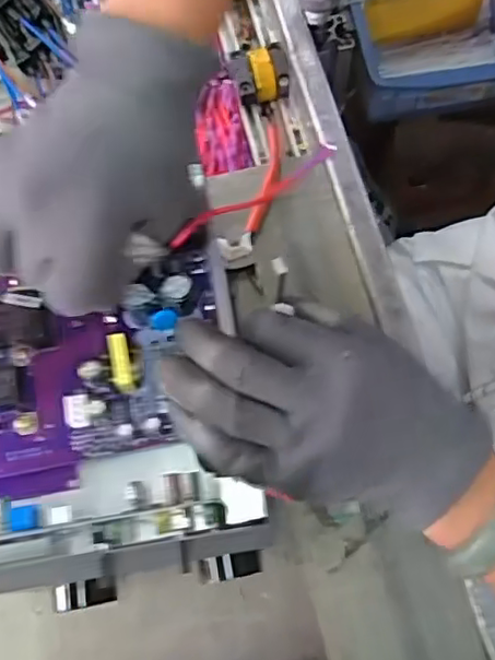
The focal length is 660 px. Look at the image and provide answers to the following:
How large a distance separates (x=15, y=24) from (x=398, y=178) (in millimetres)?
765

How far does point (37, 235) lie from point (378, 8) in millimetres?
503

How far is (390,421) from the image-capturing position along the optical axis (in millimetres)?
312

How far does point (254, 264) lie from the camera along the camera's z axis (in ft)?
1.629

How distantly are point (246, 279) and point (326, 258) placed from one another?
6.4 cm

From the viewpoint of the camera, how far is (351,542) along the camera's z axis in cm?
44.6

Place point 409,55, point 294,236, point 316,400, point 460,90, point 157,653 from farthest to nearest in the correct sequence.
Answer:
point 409,55, point 460,90, point 294,236, point 157,653, point 316,400

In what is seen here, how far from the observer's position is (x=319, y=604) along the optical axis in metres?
0.438

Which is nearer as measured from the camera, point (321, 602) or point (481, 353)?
point (321, 602)

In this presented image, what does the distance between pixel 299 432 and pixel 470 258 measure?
1.092 ft

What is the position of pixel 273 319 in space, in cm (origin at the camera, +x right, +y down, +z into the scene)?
(1.3, -0.6, 32.3)

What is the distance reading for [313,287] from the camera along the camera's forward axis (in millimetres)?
495

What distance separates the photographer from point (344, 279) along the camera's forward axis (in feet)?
1.630

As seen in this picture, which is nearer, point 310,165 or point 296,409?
point 296,409

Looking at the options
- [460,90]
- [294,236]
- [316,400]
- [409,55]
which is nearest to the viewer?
[316,400]

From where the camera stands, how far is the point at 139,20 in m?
0.273

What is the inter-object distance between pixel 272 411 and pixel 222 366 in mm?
31

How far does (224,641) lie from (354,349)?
23.5 centimetres

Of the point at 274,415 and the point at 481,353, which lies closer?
the point at 274,415

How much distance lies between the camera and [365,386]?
1.005 ft

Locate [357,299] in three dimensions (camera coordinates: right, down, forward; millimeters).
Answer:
(82, -24, 489)

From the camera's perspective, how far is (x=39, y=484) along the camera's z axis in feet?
1.088

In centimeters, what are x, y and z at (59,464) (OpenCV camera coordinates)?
(-9.2, 6.5, 33.1)
